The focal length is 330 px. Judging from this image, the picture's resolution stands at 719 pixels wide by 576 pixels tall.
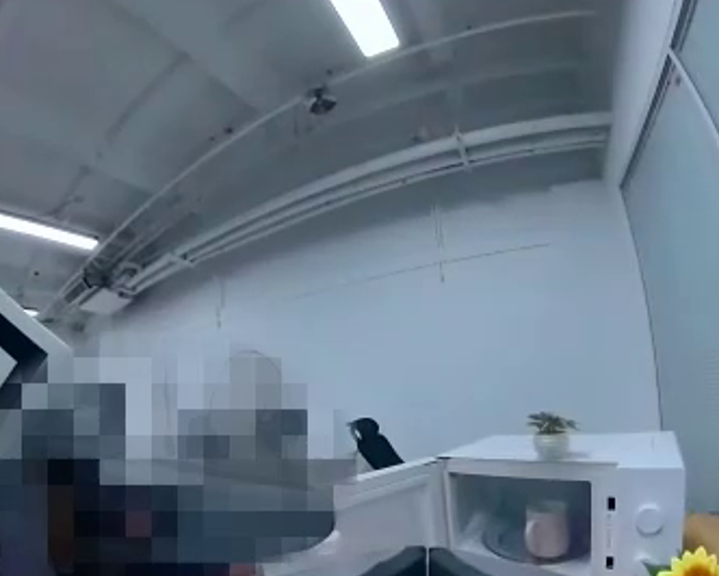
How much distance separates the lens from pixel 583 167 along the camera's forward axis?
2220mm

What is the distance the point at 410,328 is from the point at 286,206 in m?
1.434

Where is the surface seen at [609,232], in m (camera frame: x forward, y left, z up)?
(1.948, -1.705, 0.496)

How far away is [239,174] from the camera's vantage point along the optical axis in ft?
11.126

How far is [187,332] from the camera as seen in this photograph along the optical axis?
3.923 metres

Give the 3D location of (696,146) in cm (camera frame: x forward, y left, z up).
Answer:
(91.0, -126.2, 69.1)

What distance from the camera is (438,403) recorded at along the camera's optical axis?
7.107 feet

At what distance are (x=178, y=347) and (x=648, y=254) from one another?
15.433 feet

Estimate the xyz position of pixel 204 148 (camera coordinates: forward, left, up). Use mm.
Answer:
(3164, 1480, 1364)

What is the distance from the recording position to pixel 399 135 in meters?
2.763

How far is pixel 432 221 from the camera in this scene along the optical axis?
8.827 ft

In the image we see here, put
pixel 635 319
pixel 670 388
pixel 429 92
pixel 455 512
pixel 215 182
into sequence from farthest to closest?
pixel 215 182, pixel 429 92, pixel 635 319, pixel 670 388, pixel 455 512

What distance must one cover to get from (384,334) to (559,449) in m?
2.181

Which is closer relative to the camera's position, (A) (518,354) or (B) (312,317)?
(A) (518,354)

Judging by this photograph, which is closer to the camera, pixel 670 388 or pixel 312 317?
pixel 670 388

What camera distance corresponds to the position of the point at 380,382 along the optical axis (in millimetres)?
2463

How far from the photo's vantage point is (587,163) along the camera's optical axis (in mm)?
2213

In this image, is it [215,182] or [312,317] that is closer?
[312,317]

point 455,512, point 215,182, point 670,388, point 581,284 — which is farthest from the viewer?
point 215,182

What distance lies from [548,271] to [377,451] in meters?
1.696

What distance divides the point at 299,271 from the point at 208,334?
54.16 inches

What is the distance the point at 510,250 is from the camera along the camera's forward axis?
229.2 cm

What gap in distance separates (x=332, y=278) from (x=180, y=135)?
6.492 ft
